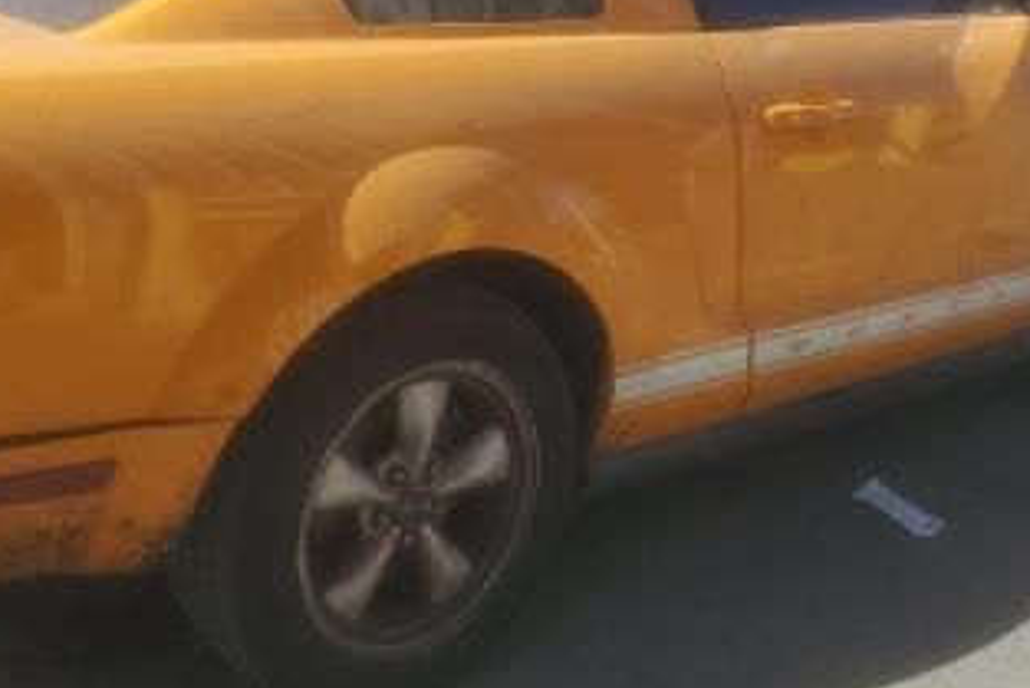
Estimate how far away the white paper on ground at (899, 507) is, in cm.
380.9
